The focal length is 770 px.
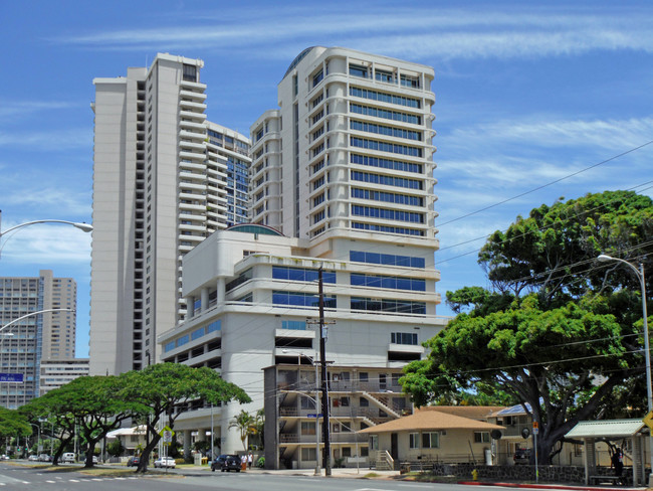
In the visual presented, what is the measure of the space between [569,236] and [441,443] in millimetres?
18148

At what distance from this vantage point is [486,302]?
165 feet

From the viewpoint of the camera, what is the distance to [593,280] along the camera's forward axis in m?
47.5

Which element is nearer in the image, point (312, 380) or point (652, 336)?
point (652, 336)

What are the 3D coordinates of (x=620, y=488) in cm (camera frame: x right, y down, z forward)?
(1298, 1072, 3400)

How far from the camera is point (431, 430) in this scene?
55.5 meters

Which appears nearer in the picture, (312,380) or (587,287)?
(587,287)

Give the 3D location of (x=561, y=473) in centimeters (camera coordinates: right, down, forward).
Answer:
(1225, 1188, 4019)

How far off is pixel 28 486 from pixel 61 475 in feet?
67.3

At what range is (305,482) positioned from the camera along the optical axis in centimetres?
4191

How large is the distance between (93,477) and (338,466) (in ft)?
78.5

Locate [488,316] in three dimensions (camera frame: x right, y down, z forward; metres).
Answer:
(9.51, 4.15, 45.09)

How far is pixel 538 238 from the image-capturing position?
4825 centimetres

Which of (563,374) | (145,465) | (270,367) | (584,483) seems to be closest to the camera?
(584,483)

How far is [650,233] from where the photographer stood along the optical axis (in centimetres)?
4150

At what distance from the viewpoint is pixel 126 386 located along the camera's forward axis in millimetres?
63406

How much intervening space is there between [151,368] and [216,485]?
26.6 m

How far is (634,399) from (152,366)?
125 ft

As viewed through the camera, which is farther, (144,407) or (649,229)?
(144,407)

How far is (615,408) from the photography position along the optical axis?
4750cm

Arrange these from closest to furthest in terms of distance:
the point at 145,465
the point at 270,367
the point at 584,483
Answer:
the point at 584,483, the point at 145,465, the point at 270,367

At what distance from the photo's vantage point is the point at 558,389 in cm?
5200

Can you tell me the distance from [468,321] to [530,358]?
4941mm
